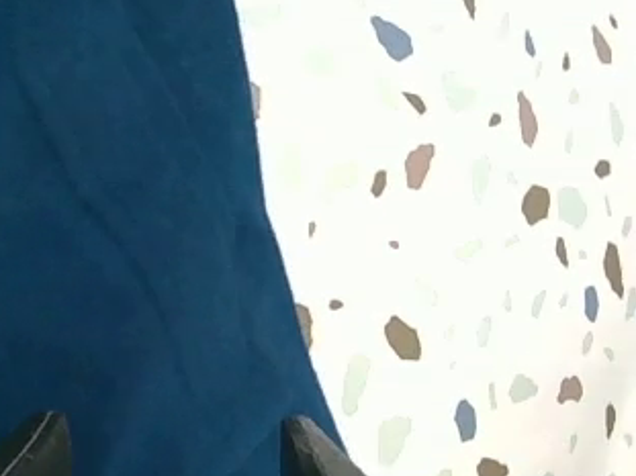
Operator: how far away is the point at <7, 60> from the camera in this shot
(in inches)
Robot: 6.4 inches.
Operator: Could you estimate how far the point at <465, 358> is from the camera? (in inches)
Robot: 11.8 inches.
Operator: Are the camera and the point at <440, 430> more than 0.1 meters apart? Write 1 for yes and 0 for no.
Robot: 1
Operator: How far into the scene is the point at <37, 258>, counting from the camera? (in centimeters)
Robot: 16.4 centimeters.
